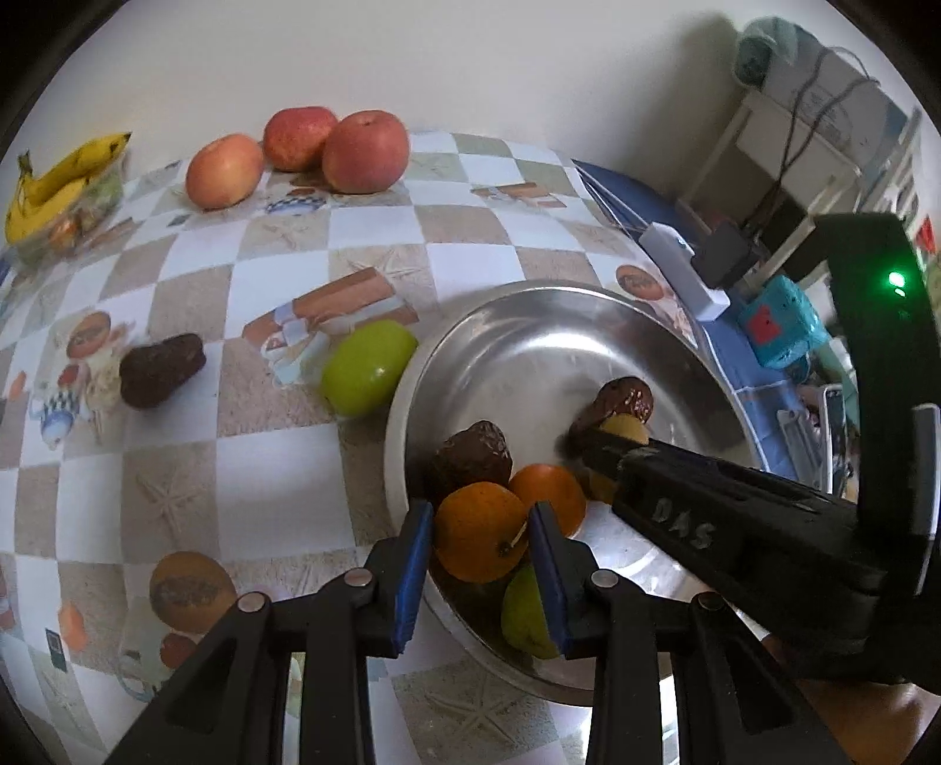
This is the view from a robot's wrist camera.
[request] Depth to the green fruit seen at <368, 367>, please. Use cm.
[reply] 14.9 cm.
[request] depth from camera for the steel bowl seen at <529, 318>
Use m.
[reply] 0.205 m.
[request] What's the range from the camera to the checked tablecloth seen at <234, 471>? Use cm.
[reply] 14.4 cm.
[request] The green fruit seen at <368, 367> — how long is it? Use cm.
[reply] 4.9 cm.
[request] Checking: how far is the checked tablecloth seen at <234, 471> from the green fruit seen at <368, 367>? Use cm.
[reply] 8.4 cm.
